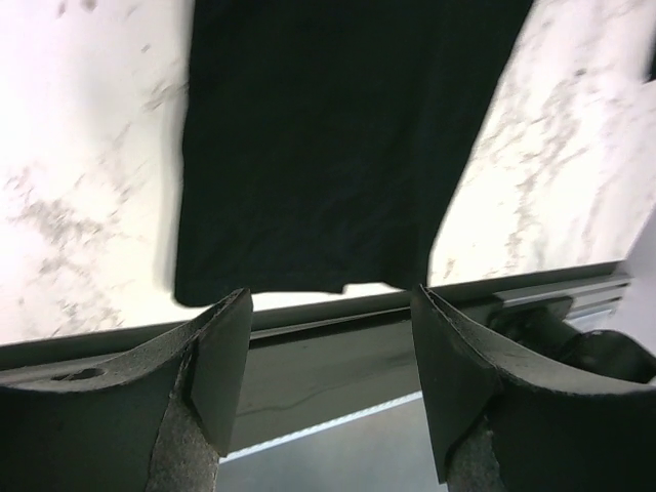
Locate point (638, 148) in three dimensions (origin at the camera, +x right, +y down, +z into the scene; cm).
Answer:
(39.1, -12.8, 51.0)

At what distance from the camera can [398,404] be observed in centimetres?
47.9

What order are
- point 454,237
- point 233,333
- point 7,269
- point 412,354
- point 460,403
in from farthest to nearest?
point 412,354
point 454,237
point 7,269
point 233,333
point 460,403

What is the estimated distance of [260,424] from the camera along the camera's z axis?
0.37m

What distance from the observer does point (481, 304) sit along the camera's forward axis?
0.48 meters

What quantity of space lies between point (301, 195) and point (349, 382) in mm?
221

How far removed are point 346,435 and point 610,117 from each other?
0.46 metres

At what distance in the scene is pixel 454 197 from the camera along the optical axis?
369mm

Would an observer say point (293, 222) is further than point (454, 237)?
No

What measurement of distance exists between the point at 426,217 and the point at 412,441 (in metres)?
0.35

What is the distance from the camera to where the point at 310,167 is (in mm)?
272

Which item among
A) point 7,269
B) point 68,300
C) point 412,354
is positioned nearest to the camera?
point 7,269

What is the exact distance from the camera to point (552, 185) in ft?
1.46

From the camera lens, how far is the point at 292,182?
10.62 inches

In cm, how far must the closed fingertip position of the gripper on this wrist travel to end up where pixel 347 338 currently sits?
24.1

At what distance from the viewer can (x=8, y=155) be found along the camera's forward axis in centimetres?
19.0

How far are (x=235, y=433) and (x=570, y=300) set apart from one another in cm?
51.3

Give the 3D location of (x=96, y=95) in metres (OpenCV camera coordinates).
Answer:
(-0.118, -0.076, 0.198)

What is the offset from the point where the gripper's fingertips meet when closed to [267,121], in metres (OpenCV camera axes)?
(-0.039, -0.095, 0.094)

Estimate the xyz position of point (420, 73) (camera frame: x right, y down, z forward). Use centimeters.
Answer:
(6.1, -12.3, 28.1)

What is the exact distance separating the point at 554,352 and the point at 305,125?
43.2cm

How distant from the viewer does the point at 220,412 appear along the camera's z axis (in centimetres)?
11.0

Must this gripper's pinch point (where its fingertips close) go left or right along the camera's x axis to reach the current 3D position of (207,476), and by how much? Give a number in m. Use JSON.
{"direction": "left", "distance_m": 0.030}

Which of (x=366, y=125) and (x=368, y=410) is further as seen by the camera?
(x=368, y=410)

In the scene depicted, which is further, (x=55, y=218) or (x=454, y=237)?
(x=454, y=237)

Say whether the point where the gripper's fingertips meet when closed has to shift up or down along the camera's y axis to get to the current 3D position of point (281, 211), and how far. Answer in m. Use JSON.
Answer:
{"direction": "up", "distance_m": 0.043}
